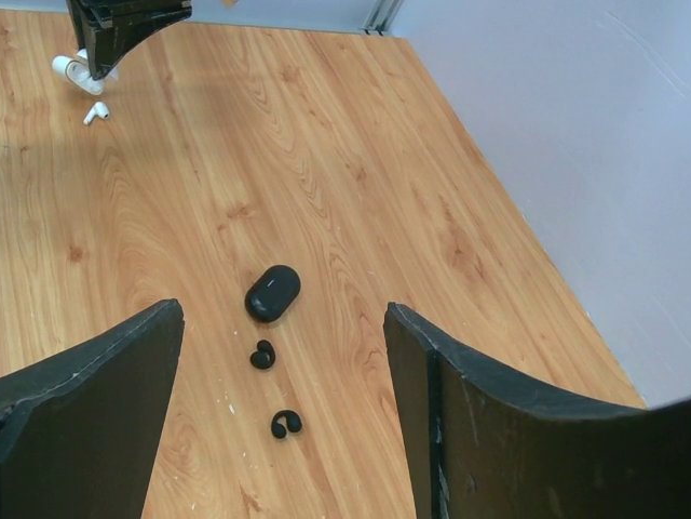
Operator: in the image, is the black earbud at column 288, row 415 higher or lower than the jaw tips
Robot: lower
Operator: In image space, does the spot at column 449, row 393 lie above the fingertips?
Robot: no
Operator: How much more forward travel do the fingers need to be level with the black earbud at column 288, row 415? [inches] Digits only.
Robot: 2.8
